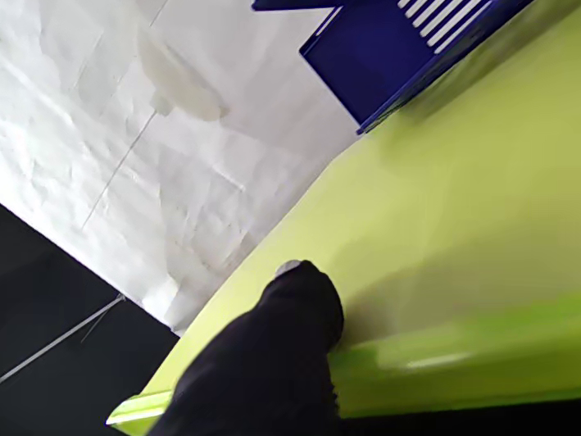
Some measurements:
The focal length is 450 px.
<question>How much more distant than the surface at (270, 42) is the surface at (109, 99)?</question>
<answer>11.6 centimetres</answer>
